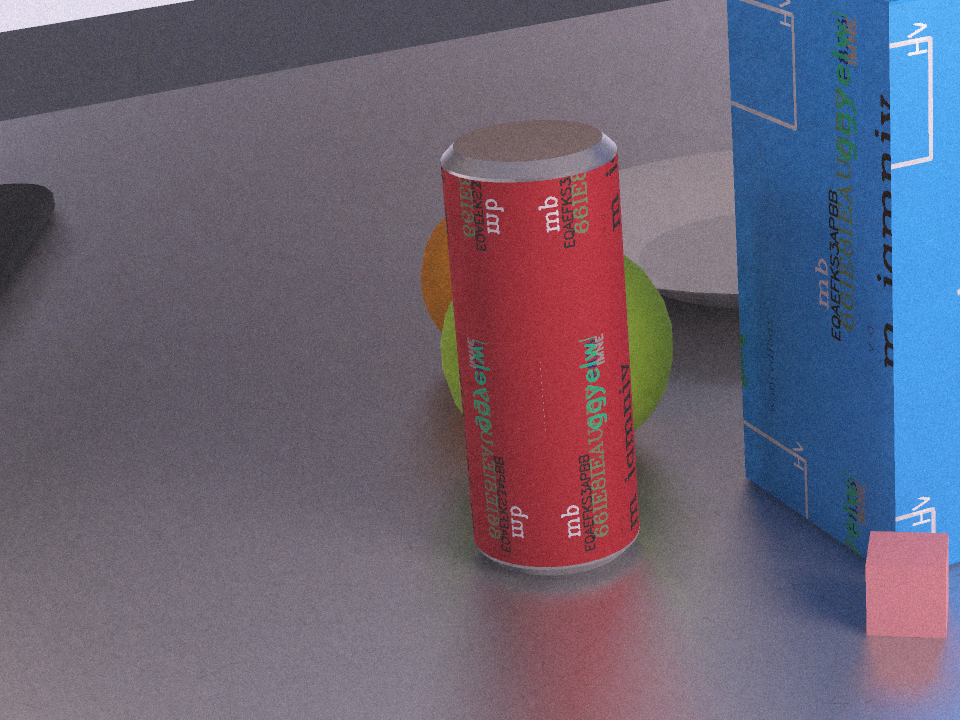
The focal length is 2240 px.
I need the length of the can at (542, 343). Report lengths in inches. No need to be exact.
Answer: around 6 inches
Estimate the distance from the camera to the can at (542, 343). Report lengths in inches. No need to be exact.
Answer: around 26 inches
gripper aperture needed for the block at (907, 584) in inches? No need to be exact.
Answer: around 1 inch
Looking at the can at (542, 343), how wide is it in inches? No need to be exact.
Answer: around 2 inches
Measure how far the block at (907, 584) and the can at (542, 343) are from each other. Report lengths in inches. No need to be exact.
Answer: around 5 inches
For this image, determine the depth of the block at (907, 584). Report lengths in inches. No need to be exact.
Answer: around 25 inches
